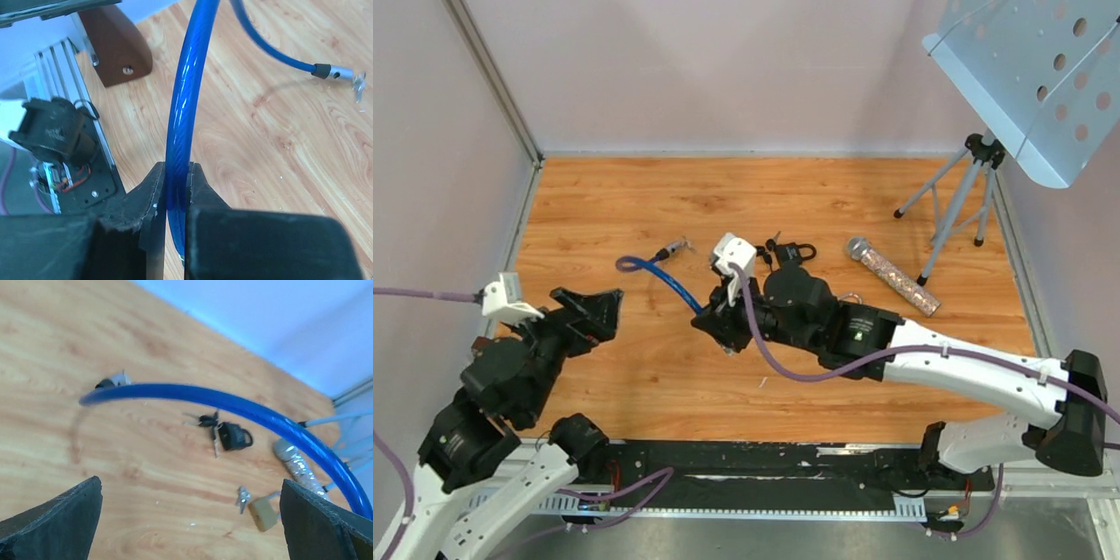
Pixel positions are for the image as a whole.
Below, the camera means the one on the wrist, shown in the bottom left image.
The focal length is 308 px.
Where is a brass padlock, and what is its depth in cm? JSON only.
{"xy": [263, 512], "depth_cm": 57.9}
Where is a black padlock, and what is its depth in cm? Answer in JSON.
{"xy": [235, 435], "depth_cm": 60.0}
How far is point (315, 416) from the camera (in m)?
0.910
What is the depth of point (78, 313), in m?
0.526
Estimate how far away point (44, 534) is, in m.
0.091
